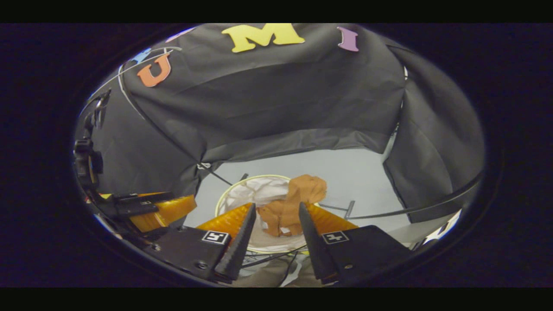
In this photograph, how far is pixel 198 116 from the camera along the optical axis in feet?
2.07

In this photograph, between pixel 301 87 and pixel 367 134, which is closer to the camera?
pixel 301 87

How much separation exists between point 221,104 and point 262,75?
30.6 centimetres

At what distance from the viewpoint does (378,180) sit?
2.351 ft

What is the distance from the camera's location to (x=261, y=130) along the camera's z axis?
3.174 feet

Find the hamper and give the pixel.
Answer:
[224, 198]

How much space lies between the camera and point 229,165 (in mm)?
1182

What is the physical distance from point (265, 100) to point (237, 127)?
11.96 inches

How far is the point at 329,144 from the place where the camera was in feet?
3.25

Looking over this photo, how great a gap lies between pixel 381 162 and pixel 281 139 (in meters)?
0.88

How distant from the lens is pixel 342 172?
839 mm

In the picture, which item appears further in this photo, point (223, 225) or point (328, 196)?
point (328, 196)

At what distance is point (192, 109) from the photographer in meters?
0.56

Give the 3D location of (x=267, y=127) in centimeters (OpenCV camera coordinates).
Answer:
(-7.3, -32.8, 95.3)

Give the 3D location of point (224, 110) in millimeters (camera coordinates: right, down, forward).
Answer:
(-324, -390, 697)

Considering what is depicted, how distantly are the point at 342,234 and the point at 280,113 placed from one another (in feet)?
2.90

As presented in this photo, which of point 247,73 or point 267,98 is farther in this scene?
point 267,98

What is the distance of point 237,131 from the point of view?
914 millimetres
